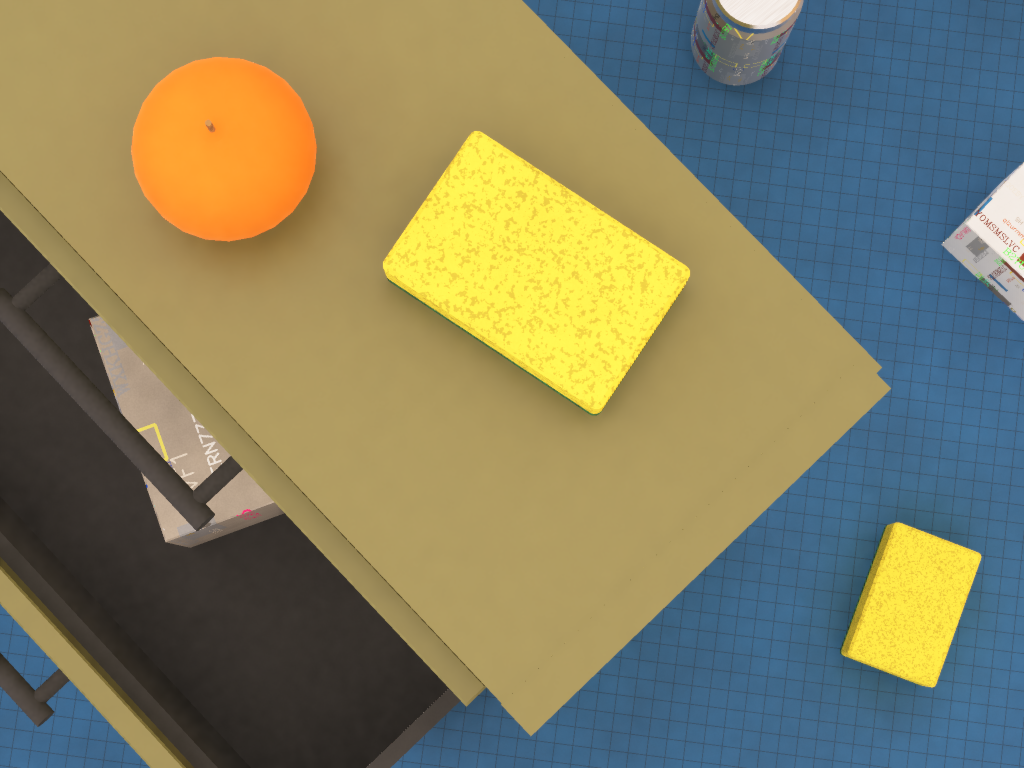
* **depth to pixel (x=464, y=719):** 1.44 m
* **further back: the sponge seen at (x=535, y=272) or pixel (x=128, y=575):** pixel (x=128, y=575)
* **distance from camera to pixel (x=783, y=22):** 1.35 m
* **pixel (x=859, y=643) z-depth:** 1.40 m
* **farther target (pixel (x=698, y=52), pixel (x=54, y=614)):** pixel (x=698, y=52)
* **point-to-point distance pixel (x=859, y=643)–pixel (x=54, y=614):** 0.63 m
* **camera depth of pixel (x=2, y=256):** 1.08 m
